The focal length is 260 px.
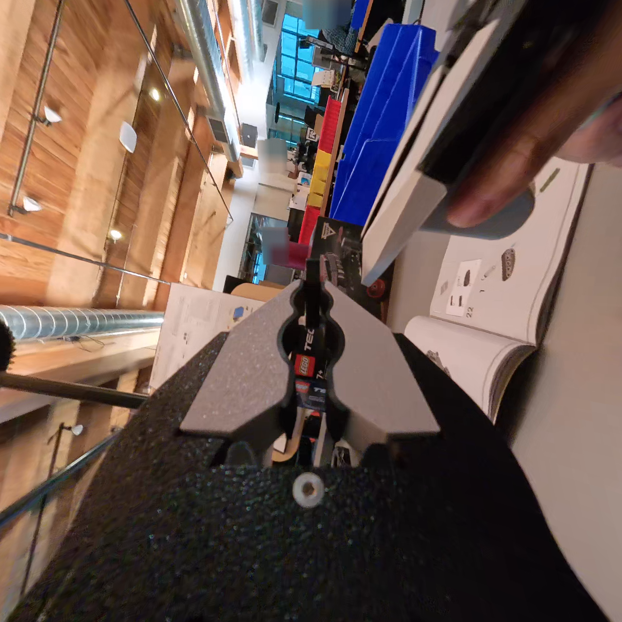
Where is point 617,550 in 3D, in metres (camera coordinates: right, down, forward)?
(0.135, 0.106, 0.115)

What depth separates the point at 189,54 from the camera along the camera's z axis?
426.7 cm

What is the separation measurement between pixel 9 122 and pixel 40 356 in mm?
2007

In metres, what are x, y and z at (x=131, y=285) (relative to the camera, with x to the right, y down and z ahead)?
(-2.849, -0.398, 4.140)

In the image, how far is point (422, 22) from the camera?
564mm

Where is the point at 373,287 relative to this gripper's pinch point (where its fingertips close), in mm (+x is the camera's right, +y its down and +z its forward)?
(100, -24, 269)

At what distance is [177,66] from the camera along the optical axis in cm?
421.3

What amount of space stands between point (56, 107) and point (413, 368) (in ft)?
13.399

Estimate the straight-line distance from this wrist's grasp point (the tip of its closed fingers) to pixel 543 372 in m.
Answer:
0.153

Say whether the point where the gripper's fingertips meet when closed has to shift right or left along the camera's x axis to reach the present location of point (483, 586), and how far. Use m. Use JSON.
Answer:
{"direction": "right", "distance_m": 0.026}

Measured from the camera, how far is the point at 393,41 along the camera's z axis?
1.342 ft

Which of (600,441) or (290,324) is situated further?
(600,441)

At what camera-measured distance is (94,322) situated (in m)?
2.577

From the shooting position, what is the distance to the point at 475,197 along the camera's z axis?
0.101 meters

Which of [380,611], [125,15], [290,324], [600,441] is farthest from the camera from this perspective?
[125,15]

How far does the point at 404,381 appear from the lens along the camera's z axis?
0.078 meters

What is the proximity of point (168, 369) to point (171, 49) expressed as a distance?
19.066 feet

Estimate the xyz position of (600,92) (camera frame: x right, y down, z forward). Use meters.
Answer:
(0.083, -0.062, 0.075)

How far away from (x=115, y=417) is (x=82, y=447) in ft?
2.256

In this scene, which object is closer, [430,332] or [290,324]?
[290,324]

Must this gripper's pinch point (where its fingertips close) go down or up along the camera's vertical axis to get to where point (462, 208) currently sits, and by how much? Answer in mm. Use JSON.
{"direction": "up", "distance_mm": 27}

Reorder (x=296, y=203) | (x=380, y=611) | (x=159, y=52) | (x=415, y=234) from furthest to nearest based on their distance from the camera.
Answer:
(x=159, y=52) > (x=296, y=203) > (x=415, y=234) > (x=380, y=611)

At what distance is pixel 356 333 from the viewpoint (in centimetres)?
9.7

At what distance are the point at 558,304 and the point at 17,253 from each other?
380.2cm

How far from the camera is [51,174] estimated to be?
2.666 meters

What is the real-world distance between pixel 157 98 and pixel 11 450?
4.737 metres

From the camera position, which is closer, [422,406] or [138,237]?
[422,406]
